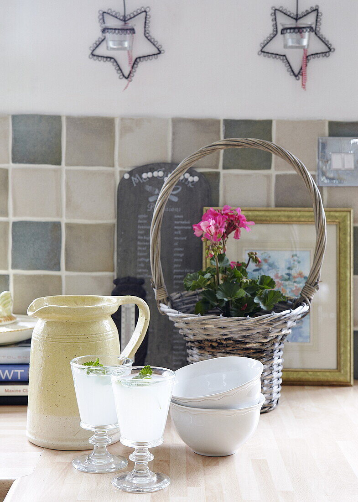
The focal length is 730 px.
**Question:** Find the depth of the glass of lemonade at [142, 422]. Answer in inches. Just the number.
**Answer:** 35.0

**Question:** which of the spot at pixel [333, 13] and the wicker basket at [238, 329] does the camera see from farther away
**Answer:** spot at pixel [333, 13]

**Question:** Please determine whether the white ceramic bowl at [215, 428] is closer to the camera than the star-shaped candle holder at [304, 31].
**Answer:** Yep

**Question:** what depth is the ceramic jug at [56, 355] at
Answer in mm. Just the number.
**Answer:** 990

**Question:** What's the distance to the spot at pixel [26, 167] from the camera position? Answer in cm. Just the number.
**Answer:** 135.0

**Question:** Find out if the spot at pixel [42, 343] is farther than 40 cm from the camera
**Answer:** Yep

